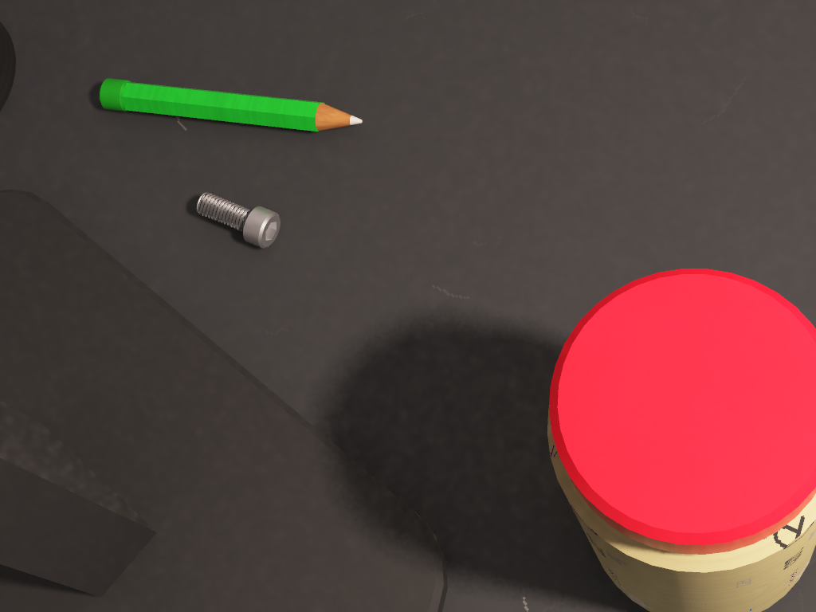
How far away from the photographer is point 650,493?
0.883ft

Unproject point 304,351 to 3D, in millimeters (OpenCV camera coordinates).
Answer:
(-33, 14, 426)

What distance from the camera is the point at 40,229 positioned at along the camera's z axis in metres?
0.451

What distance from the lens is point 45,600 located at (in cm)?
40.6

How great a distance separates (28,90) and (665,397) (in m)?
0.298

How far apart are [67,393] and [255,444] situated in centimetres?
6.7

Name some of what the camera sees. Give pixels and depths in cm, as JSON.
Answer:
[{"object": "jar", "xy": [691, 440], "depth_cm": 27.1}, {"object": "bolt", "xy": [241, 218], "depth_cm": 43.7}]

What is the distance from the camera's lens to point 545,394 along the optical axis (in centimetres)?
40.4

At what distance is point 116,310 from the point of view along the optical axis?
0.434m

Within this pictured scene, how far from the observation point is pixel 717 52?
43.0 cm

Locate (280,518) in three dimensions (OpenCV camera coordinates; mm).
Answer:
(-38, 63, 399)

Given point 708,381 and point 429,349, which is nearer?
point 708,381

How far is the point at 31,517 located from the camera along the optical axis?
1.131 ft

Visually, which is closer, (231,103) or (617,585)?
(617,585)

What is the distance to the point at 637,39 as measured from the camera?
0.438 metres

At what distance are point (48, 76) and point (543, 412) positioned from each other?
0.221 metres

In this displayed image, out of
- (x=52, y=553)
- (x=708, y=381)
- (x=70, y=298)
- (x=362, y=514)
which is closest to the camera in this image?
(x=708, y=381)

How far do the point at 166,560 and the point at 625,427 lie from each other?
0.590ft
